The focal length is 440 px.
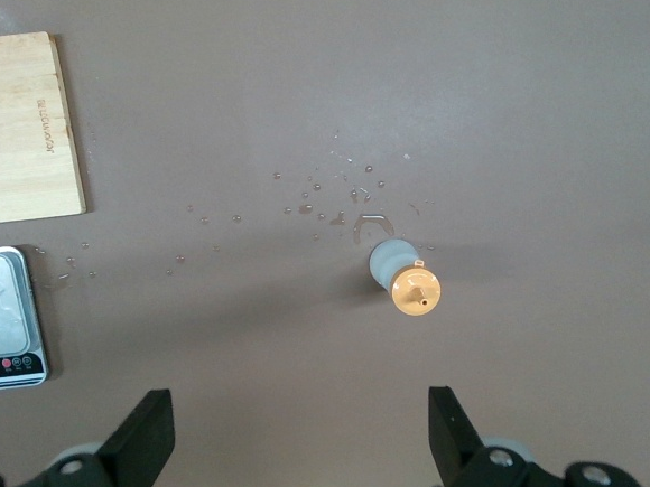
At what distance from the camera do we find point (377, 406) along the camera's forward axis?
2.163 feet

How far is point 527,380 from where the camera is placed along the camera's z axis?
65.4cm

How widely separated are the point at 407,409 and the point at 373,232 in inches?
10.91

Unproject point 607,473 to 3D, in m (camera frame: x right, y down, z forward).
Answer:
(0.062, 0.050, 0.094)

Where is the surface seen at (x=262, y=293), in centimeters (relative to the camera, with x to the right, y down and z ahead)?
(-9.0, 7.3, 63.1)

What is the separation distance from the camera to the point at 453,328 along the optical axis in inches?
25.22

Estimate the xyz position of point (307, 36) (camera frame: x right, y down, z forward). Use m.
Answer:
(-0.023, -0.279, 0.576)

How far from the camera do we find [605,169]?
60.4cm

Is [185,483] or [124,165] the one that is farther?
[185,483]

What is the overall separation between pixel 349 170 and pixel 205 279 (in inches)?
10.13

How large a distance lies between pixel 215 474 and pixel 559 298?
1.926 feet

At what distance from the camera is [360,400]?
65.7 cm

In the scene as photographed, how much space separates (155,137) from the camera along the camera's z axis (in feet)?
1.96

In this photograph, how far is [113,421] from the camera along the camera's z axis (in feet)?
2.17

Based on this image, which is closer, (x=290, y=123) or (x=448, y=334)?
(x=290, y=123)

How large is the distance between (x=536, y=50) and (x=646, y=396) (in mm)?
547

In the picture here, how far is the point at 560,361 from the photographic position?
0.65 metres

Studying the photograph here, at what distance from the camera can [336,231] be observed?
618 millimetres

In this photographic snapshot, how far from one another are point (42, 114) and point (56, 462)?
60.5 centimetres

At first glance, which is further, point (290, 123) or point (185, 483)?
point (185, 483)

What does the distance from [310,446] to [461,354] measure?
10.59 inches
